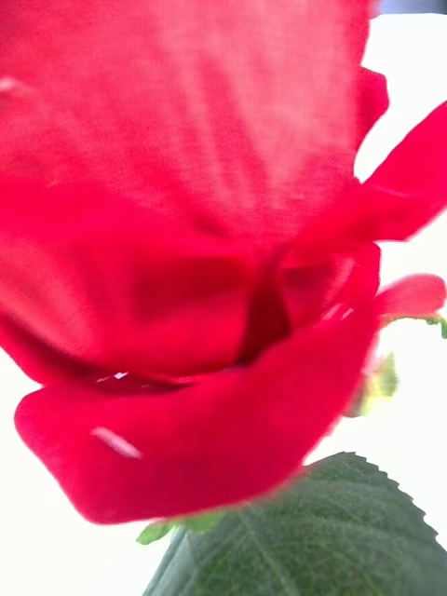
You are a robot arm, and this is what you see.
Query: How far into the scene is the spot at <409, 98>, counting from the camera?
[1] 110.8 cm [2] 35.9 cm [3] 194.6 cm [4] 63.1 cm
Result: [2] 35.9 cm
